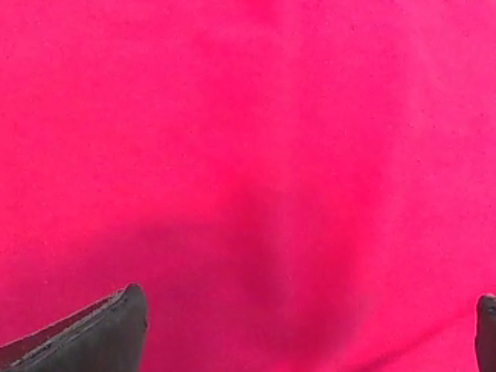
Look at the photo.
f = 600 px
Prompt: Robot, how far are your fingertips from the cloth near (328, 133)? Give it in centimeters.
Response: Approximately 11 cm.

